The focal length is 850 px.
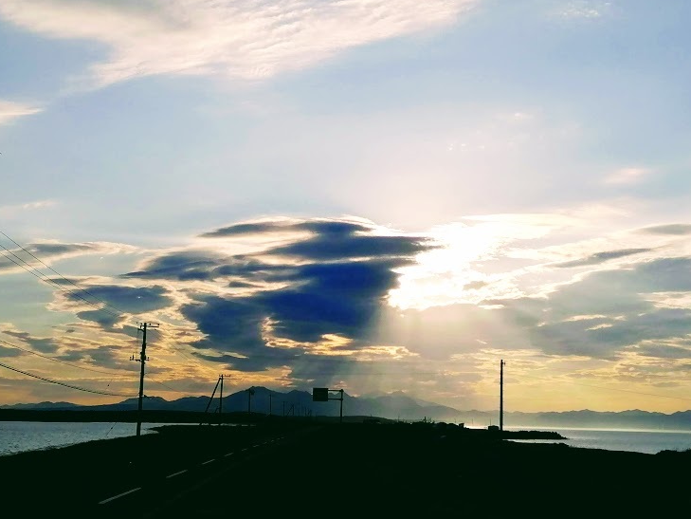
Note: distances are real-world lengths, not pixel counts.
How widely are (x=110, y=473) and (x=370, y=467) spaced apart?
12568 mm

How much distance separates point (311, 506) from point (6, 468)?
20.2 m

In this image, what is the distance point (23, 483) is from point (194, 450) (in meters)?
25.5

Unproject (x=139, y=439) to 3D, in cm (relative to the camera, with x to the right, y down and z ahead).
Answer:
(-1834, 1607, 7696)

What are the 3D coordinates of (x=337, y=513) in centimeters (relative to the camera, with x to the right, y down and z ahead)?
(-17, 594, 2021)

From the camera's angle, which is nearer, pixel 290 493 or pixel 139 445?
pixel 290 493

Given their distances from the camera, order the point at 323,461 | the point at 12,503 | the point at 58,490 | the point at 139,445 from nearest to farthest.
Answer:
the point at 12,503 < the point at 58,490 < the point at 323,461 < the point at 139,445

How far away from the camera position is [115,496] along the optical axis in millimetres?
22054

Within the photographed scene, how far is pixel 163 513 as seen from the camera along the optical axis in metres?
18.8

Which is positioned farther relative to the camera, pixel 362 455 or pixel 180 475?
pixel 362 455

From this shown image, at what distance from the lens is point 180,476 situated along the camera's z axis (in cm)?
2986

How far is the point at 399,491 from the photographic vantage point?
26.3 meters

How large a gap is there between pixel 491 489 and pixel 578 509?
217 inches

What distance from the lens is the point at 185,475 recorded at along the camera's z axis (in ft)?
100.0

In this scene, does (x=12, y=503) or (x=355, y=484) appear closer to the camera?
(x=12, y=503)

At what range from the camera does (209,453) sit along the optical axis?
48.4 m

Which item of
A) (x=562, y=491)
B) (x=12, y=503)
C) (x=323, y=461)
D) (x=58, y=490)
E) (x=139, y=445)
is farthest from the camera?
(x=139, y=445)

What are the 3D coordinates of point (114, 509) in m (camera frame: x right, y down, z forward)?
(-5.07, 5.49, 19.02)

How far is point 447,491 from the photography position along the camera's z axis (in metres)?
26.7

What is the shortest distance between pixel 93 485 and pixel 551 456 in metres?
38.4

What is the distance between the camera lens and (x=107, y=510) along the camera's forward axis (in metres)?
18.8

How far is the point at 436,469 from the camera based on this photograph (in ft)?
127

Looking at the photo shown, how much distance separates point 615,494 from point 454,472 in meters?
9.02
